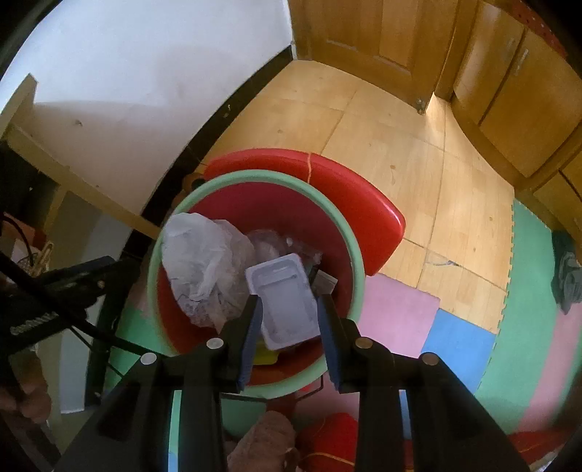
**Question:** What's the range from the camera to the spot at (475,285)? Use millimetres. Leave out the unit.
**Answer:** 602

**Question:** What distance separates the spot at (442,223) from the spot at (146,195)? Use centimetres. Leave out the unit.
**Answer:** 111.6

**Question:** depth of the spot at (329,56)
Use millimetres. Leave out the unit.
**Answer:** 957

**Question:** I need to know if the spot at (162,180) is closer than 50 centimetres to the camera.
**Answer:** No

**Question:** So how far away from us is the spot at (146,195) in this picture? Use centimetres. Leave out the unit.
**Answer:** 71.7

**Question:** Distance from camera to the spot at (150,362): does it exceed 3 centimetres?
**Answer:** Yes

